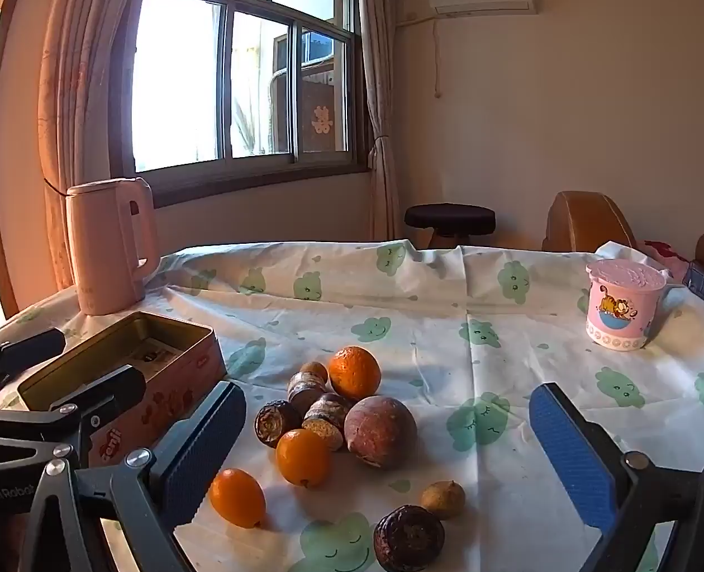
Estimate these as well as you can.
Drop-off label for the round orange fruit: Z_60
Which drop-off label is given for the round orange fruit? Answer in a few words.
Z_60

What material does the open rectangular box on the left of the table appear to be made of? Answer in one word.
Metal

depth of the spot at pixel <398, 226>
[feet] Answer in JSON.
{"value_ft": 8.2}

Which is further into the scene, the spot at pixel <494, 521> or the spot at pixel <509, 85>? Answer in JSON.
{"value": "spot at pixel <509, 85>"}

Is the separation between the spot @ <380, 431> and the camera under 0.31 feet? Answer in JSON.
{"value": false}

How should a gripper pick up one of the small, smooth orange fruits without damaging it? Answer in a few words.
Gently, with a light grip

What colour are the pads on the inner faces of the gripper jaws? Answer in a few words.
Dark blue

